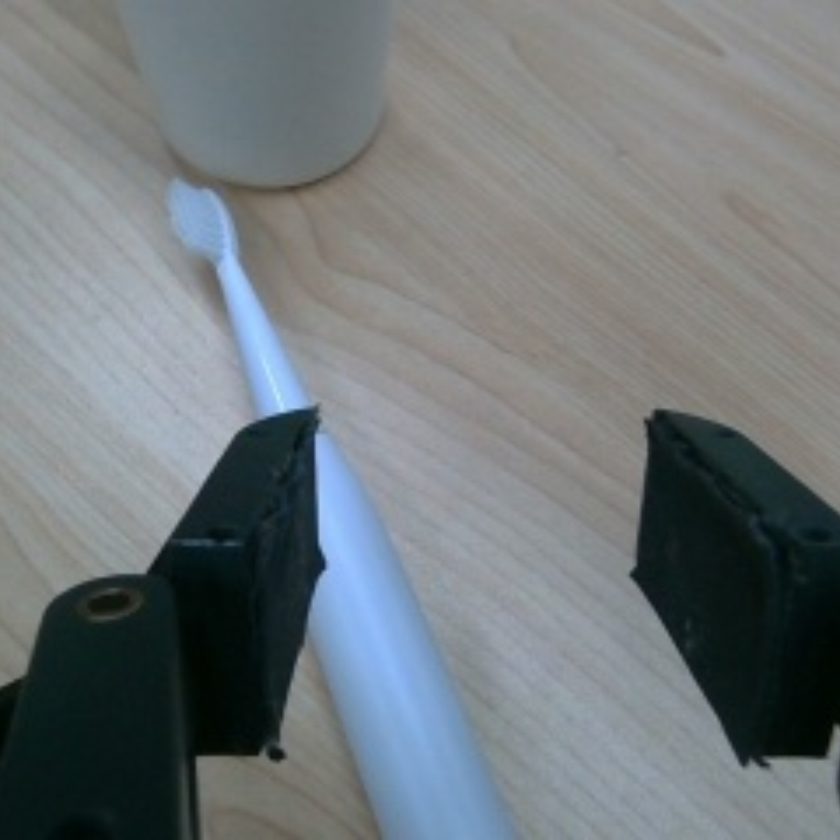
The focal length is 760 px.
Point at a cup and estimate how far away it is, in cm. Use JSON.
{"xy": [260, 68], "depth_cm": 18.6}
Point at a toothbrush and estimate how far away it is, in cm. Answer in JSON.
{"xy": [425, 771], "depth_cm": 15.5}
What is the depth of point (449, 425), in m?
0.20
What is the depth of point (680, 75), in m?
0.26
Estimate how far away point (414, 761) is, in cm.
15.5
